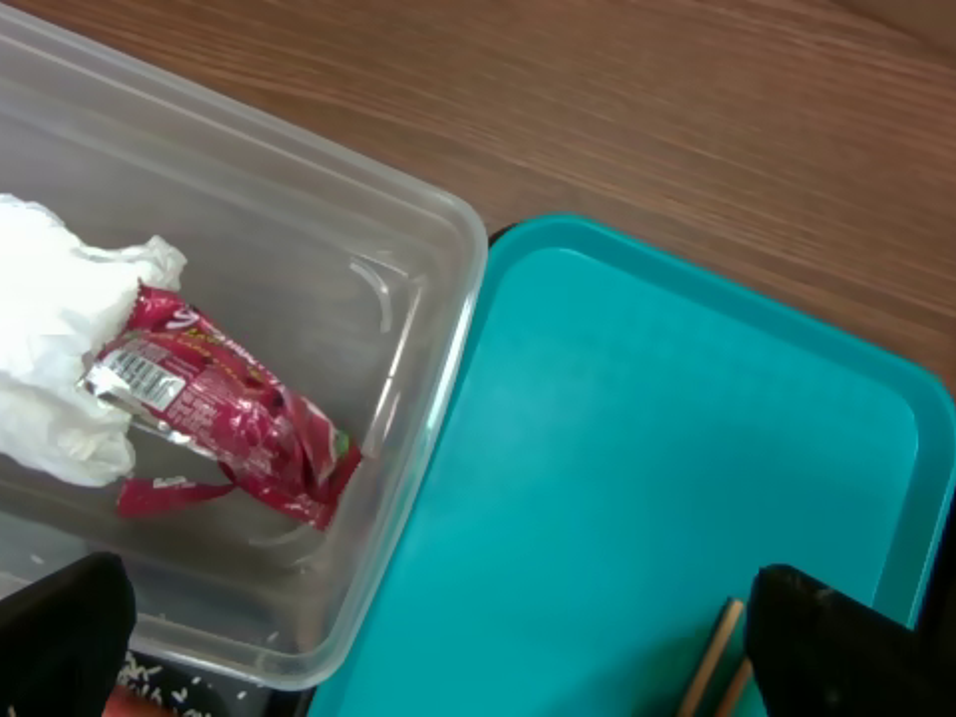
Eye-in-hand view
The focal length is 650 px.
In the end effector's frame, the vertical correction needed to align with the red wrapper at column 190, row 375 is 0.044 m down.
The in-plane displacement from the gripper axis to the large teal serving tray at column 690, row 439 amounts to 0.137 m right and 0.124 m down.
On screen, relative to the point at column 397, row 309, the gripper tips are lower.
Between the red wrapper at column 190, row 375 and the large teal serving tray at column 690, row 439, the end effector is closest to the red wrapper.
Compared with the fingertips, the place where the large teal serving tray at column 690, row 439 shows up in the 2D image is higher.
